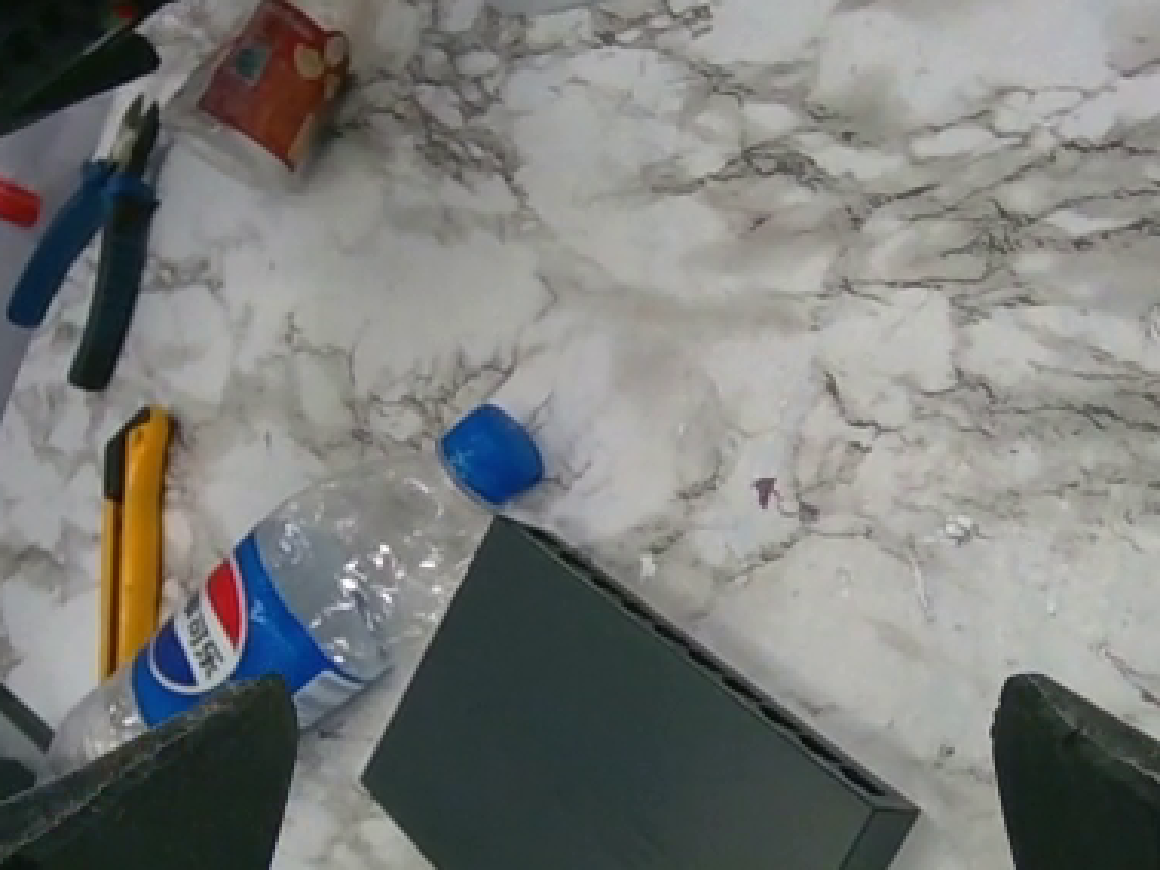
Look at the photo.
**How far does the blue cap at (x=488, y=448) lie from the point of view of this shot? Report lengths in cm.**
around 38.1cm

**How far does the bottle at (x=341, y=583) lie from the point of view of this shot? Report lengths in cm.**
around 40.6cm

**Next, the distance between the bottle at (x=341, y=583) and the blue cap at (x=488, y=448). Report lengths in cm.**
around 7.3cm

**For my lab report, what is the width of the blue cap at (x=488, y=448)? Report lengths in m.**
around 0.030m

